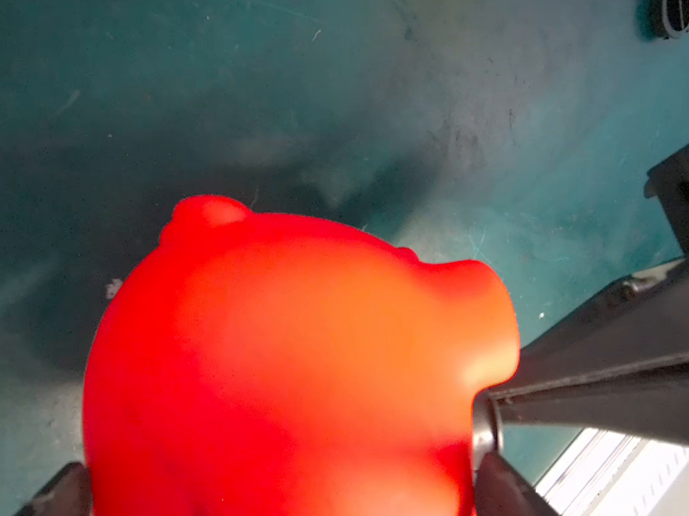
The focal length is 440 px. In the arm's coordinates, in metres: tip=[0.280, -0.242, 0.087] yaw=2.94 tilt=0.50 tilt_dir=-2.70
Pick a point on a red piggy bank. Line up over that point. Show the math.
Red piggy bank: at (293, 360)
Where the gripper would land: (281, 447)
Error right in the picture ≈ 0.002 m
Error up in the picture ≈ 0.021 m
Picture right, in the arm's axes = (cos(yaw), sin(yaw)) = (cos(2.94), sin(2.94)) = (-0.980, 0.200)
Picture up, in the arm's axes = (-sin(yaw), cos(yaw)) = (-0.200, -0.980)
Move = error right × picture right + error up × picture up = 0.002 × (-0.980, 0.200) + 0.021 × (-0.200, -0.980) = (-0.006, -0.020) m
New position = tip + move = (0.280, -0.242) + (-0.006, -0.020) = (0.274, -0.262) m
Distance to move = √((-0.006)² + (-0.020)²) = 0.021 m
Lined up to begin with (within 0.02 m)? 0.021 ≥ 0.02, so no
